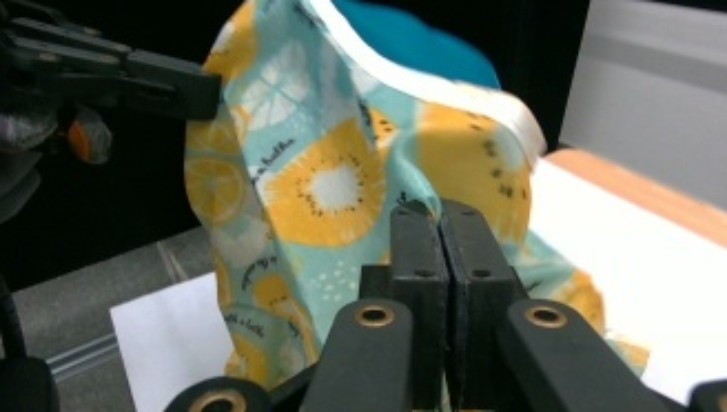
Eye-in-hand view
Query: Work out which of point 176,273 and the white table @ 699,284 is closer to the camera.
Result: Weighing point 176,273 against the white table @ 699,284 for camera distance, the nearer is the white table @ 699,284.
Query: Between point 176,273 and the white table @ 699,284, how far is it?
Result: Measured in 3D, the distance from the white table @ 699,284 to point 176,273 is 132 centimeters.
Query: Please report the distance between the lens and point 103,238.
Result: Point 103,238 lies at roughly 131 centimeters from the camera.
